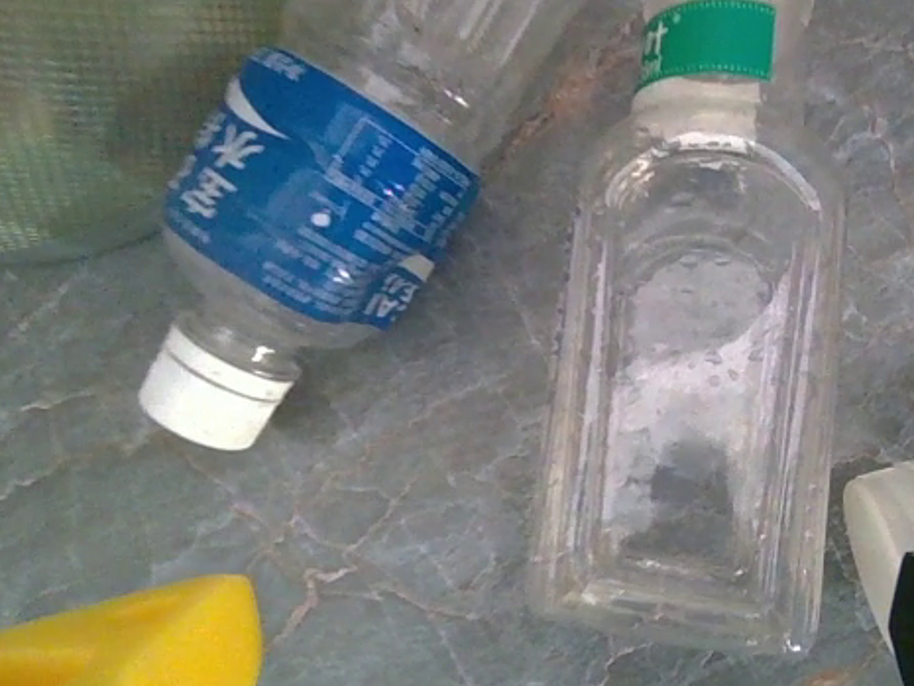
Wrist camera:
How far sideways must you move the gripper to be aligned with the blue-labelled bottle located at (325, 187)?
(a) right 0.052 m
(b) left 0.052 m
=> b
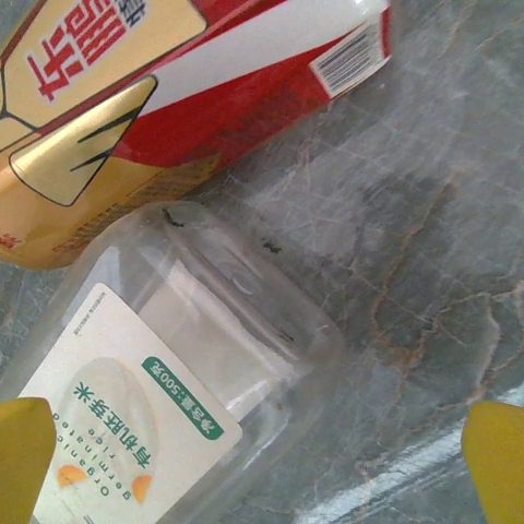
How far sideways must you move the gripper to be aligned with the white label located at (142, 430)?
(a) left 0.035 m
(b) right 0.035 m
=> a
